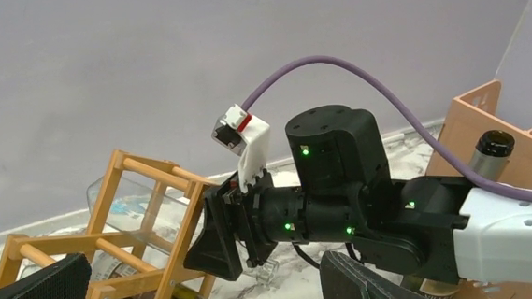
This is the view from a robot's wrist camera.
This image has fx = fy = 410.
How much space is there between your fingertips and the black cap at (496,141)? Use m. Tell me briefly.

My estimate: 0.345 metres.

Which way should the end effector shift to line up with the wooden wine rack at (36,249), left or right? Tell me briefly.

The wooden wine rack at (36,249)? left.

How far should the end effector advance along its axis to be level with the wooden wine rack at (36,249)? Use m. Tell me briefly.

The wooden wine rack at (36,249) is 0.147 metres ahead.

